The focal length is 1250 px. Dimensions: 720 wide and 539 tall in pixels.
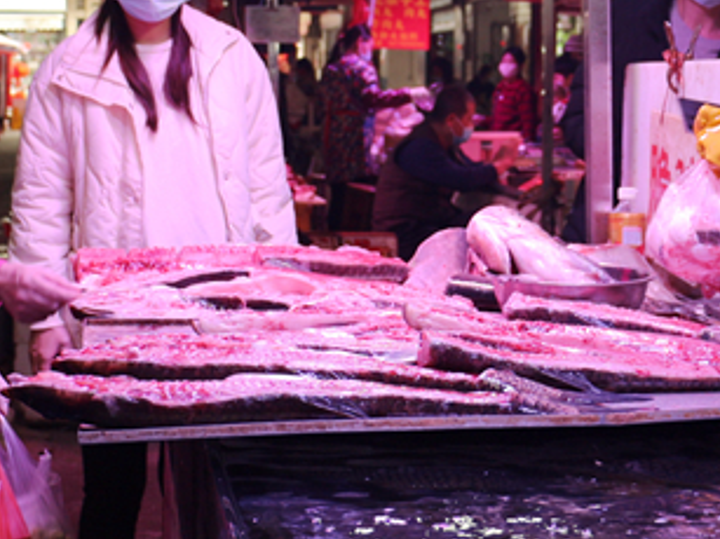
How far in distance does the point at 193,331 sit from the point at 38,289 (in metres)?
0.54

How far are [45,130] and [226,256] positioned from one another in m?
0.86

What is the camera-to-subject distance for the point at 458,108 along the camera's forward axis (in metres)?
7.60

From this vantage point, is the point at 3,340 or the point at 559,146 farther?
the point at 559,146

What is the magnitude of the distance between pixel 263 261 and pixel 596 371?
45.4 inches

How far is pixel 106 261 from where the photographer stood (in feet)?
9.29

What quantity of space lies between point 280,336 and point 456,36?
71.5 ft

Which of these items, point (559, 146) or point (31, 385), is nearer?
point (31, 385)

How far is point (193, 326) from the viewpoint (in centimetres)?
209

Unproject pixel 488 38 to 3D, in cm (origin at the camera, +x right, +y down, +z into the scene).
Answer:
(226, -406, 2174)

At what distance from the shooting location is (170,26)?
351 centimetres

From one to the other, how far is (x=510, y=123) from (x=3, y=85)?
2890 centimetres

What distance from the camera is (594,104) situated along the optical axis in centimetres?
350

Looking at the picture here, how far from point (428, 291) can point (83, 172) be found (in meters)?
1.34

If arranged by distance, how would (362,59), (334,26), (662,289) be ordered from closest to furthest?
(662,289), (362,59), (334,26)

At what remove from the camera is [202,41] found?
3488 millimetres

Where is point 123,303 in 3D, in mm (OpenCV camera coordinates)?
(-430, 60, 2291)

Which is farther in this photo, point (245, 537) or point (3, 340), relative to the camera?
point (3, 340)

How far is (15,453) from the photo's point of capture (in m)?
2.43

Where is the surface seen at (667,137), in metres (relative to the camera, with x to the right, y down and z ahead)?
(0.78, -0.34, 3.18)

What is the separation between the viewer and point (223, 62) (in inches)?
137

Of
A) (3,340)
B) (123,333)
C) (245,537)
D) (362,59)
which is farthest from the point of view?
(362,59)

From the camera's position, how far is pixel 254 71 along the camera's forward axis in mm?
3547
